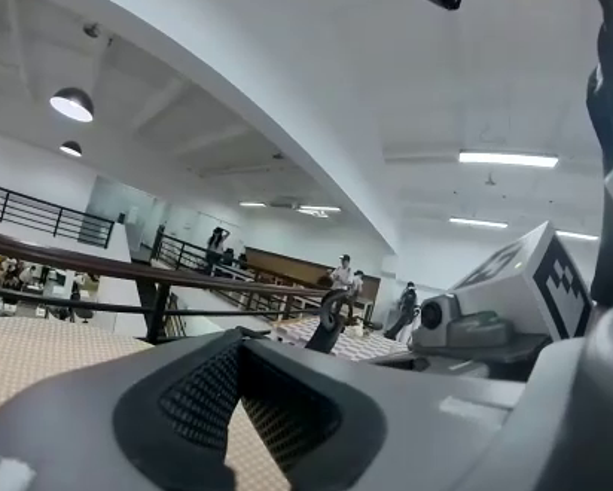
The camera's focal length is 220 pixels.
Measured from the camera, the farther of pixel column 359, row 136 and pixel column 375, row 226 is pixel column 375, row 226.
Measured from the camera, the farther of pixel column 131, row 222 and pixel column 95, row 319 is pixel column 131, row 222.
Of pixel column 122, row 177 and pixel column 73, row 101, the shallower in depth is pixel column 73, row 101.
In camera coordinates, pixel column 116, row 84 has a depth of 2.66 m.
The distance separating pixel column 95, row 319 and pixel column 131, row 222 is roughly 3.40 m.
